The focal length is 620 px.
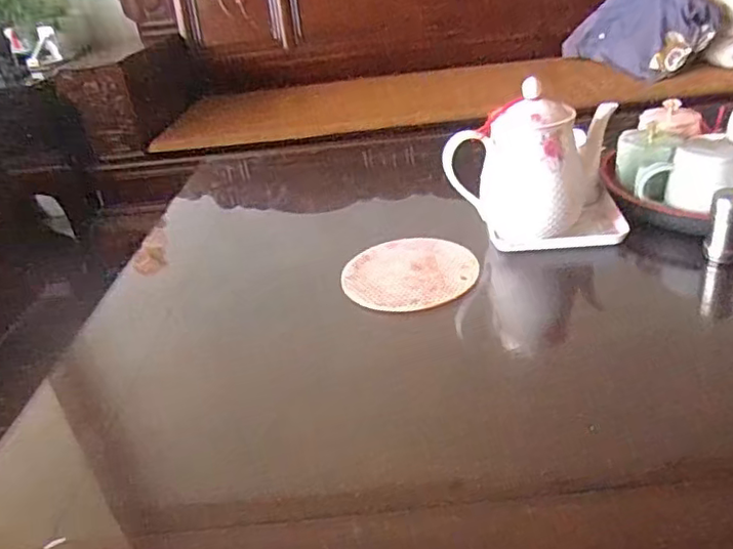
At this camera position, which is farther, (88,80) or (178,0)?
(178,0)

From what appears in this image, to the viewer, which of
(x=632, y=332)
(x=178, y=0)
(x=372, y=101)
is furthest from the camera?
(x=178, y=0)

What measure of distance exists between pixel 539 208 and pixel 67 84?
1362 mm

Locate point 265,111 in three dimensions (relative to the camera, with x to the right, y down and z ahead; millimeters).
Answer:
(-295, -480, 1854)

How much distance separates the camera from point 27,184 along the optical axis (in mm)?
1673

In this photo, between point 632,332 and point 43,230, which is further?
point 43,230

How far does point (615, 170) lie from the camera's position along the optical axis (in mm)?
850

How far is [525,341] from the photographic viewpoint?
0.883 meters

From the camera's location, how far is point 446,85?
189.3 cm

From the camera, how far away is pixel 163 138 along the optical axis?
1.739 meters

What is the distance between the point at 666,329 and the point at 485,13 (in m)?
1.538

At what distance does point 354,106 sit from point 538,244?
1184mm

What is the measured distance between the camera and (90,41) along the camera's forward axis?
2097mm

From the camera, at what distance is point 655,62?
1724 millimetres

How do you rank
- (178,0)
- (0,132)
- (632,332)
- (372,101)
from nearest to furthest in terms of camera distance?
(632,332) → (0,132) → (372,101) → (178,0)

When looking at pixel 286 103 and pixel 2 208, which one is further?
pixel 286 103

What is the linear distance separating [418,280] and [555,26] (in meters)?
1.622

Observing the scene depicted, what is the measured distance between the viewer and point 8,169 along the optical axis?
165.7 centimetres

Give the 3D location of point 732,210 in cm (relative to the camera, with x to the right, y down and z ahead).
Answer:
(40.7, -7.1, 66.7)

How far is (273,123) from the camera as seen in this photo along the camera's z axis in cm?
180.7

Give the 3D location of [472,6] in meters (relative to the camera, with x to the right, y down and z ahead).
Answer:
(0.354, -0.894, 2.059)

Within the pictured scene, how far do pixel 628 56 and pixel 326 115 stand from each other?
916 millimetres

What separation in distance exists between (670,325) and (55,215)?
1559mm
